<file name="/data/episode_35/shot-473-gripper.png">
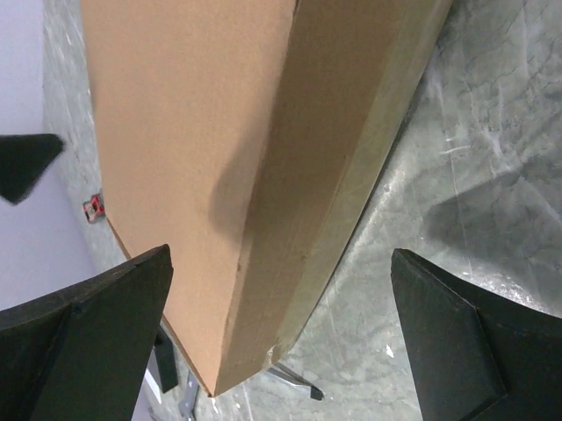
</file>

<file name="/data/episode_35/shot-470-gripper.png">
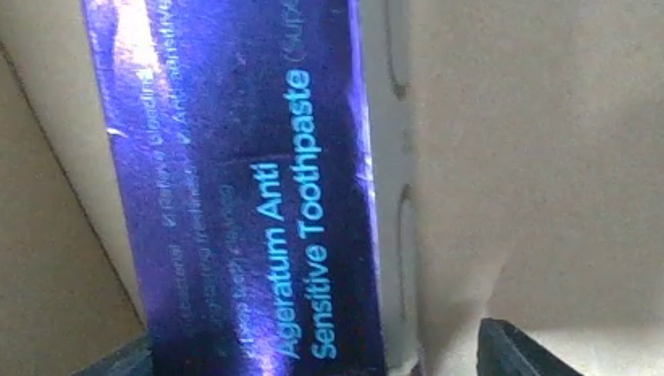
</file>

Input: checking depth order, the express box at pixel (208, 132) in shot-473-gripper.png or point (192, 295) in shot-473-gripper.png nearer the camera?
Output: the express box at pixel (208, 132) in shot-473-gripper.png
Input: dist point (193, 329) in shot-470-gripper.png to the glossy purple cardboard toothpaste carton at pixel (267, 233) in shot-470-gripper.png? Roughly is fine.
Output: 0.02 m
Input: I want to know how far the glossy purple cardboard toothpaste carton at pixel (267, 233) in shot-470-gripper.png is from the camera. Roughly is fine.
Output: 0.11 m
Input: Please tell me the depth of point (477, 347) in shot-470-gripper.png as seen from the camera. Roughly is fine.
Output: 0.15 m
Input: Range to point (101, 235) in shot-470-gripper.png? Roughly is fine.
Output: 0.17 m
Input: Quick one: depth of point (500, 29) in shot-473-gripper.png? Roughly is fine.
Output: 0.11 m
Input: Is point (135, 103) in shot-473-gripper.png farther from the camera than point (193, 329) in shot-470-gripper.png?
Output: yes
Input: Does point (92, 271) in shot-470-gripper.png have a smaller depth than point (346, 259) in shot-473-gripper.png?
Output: yes
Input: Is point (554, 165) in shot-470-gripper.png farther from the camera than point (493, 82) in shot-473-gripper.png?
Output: yes
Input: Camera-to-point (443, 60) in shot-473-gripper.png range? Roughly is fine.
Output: 0.13 m
